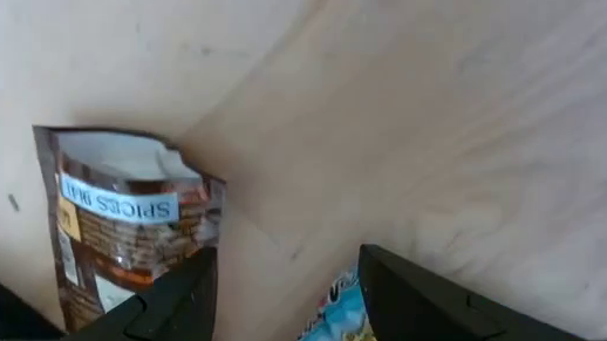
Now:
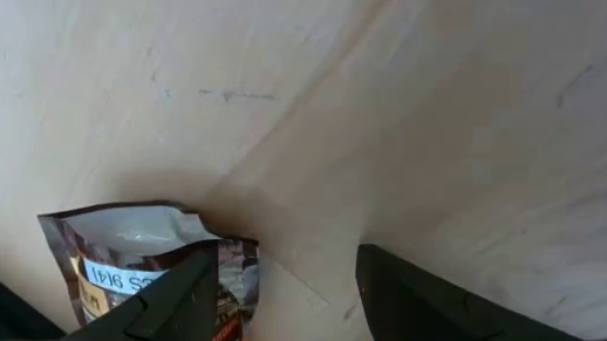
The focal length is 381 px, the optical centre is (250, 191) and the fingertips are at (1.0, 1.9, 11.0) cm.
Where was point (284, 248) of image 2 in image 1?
[244, 192]
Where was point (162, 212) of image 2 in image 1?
[147, 144]
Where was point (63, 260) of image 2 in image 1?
[48, 176]
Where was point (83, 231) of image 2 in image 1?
[71, 149]
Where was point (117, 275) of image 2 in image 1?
[87, 192]
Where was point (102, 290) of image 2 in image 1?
[73, 205]
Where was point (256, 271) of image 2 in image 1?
[219, 212]
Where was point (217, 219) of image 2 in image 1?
[192, 157]
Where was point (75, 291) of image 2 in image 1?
[54, 208]
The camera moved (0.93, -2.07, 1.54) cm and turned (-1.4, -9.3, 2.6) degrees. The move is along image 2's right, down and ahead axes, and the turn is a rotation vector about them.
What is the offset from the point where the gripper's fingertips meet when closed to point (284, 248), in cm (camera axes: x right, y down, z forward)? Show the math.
In image 1: (244, 192)
Lens distortion: small
With the camera's turn undone = (244, 192) rotated by (1.4, 9.3, -2.6) degrees = (306, 181)
Disparity in y = 181 − 248 = -67 px
Pixels from centre = 181 − 191 = -10 px
Depth = (focal length × move down − pixels from centre × move ahead) / disparity = (381 × (-2.07) − (-10) × 1.54) / (-67) = (-788.67 − (-15.4)) / (-67) = -773.27 / (-67) = 11.5 cm
Right of the camera = (x − centre x) × depth / focal length = (284 − 250) × 11.5 / 381 = 1.0 cm
Down from the camera = (y − centre y) × depth / focal length = (248 − 191) × 11.5 / 381 = 1.7 cm
Offset = (right, down, depth) − fingertips = (1.0, 1.7, 11.5) − (1.0, 1.9, 11.0) = (0.0, -0.2, 0.5) cm
Between the fingers? maybe
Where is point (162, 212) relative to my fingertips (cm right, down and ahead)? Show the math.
In image 1: (147, 144)
Lens distortion: small
With the camera's turn undone = (147, 144) rotated by (1.4, 9.3, -2.6) degrees = (209, 139)
Disparity in y = 139 − 212 = -73 px
Pixels from centre = 139 − 191 = -52 px
Depth = (focal length × move down − pixels from centre × move ahead) / disparity = (381 × (-2.07) − (-52) × 1.54) / (-73) = (-788.67 − (-80.08)) / (-73) = -708.59 / (-73) = 9.7 cm
Right of the camera = (x − centre x) × depth / focal length = (162 − 250) × 9.7 / 381 = -2.2 cm
Down from the camera = (y − centre y) × depth / focal length = (212 − 191) × 9.7 / 381 = 0.5 cm
Offset = (right, down, depth) − fingertips = (-2.2, 0.5, 9.7) − (1.0, 1.9, 11.0) = (-3.2, -1.4, -1.3) cm
Between the fingers? maybe
